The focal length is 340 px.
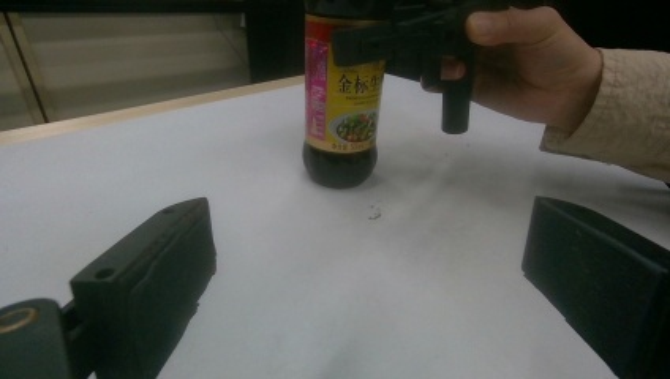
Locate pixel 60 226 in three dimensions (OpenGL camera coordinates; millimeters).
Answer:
(-183, -25, -227)

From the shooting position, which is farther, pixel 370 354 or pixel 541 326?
pixel 541 326

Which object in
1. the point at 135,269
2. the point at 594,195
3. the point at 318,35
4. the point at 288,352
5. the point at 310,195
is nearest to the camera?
the point at 135,269

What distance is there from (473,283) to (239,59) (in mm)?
1828

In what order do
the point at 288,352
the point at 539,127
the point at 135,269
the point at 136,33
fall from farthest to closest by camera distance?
the point at 136,33 > the point at 539,127 > the point at 288,352 > the point at 135,269

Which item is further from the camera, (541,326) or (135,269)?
(541,326)

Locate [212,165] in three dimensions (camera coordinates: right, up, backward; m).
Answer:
(-0.111, 0.022, -0.314)

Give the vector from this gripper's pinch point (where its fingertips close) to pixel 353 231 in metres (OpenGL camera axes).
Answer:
(0.004, -0.024, -0.133)

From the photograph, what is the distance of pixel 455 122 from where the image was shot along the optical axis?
0.30 m

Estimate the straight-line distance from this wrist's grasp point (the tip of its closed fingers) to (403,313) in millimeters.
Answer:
101

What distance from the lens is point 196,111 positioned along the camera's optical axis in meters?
0.43

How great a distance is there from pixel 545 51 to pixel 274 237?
9.07 inches

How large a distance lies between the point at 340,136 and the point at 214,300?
0.15 metres

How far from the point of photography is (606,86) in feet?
0.80

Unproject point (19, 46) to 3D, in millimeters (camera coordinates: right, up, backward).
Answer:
(-1011, 459, -1097)

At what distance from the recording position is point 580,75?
24.8 cm

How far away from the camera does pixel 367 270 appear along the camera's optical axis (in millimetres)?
214

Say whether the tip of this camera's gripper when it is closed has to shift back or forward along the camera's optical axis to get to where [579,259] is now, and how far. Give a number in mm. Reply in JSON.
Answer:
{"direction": "back", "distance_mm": 38}

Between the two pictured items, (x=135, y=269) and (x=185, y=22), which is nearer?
(x=135, y=269)

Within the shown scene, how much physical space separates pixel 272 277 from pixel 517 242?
178 mm

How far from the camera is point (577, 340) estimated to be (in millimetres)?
181

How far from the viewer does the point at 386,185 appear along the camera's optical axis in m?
0.31

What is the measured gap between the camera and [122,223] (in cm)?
23.5

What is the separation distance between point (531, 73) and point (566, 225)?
227 mm

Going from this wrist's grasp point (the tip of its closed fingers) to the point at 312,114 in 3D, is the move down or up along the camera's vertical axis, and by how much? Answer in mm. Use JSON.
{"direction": "up", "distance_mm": 65}

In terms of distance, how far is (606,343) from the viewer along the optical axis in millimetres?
68

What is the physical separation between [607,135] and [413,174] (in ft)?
0.50
